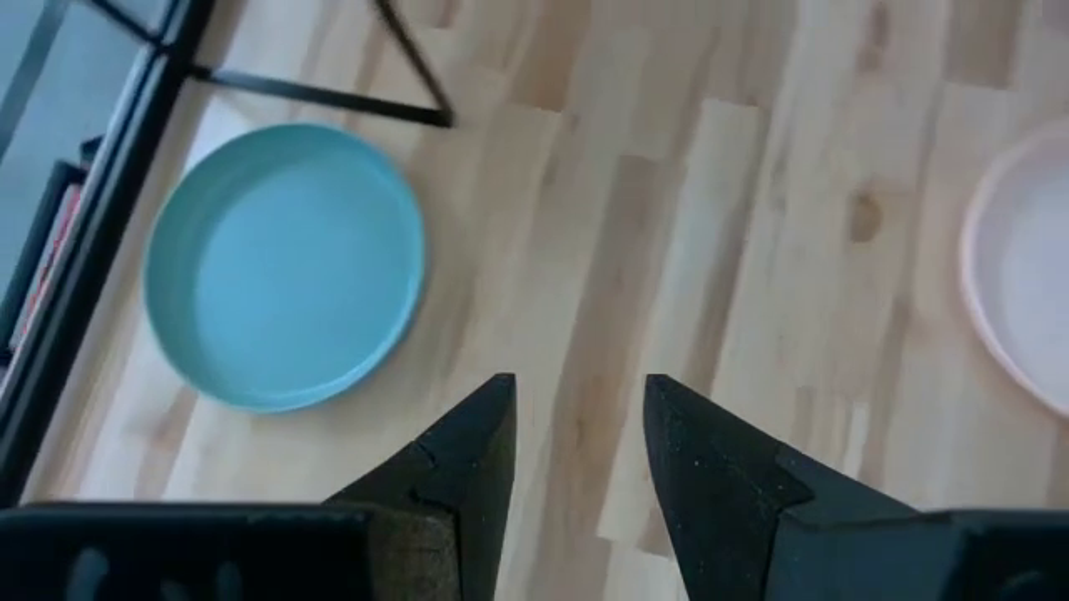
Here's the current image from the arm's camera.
Planning a pinch grasp: is the teal plate narrower than the 280 millimeters finger gap? Answer yes or no.

yes

How far is the teal plate from where the picture was taken? [millimeters]

356 millimeters

